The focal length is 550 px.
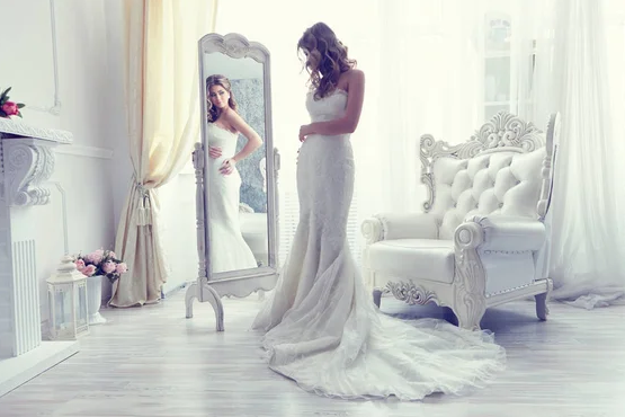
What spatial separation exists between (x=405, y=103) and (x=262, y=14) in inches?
54.0

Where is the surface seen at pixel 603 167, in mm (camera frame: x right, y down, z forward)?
(2053, -290, 3847)

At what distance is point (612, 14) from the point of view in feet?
13.0

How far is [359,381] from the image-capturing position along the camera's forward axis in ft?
7.10

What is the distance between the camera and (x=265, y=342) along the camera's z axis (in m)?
2.79

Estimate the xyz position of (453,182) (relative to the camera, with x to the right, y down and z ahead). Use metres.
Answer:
(0.95, -0.18, 3.69)

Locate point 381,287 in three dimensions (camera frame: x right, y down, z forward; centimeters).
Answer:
(42, 49, 337)

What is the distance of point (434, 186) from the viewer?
3798 mm

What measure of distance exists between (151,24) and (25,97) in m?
1.15

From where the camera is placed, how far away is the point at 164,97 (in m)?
4.08

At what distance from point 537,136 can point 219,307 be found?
225 centimetres

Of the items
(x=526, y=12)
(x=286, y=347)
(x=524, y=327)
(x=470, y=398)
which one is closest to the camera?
(x=470, y=398)

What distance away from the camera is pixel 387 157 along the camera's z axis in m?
4.17

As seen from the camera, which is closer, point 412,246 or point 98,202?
point 412,246

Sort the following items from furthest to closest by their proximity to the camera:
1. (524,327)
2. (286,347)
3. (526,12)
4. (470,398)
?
(526,12), (524,327), (286,347), (470,398)

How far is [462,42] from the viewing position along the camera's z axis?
4074 mm

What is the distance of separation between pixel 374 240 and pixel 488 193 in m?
0.78

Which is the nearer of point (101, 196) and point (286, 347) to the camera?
point (286, 347)

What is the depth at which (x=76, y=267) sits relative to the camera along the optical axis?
3182 mm

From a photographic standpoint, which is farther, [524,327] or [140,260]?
[140,260]

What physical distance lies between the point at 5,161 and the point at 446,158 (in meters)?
2.67

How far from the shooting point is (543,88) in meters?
3.94

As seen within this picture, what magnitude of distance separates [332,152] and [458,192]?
115cm
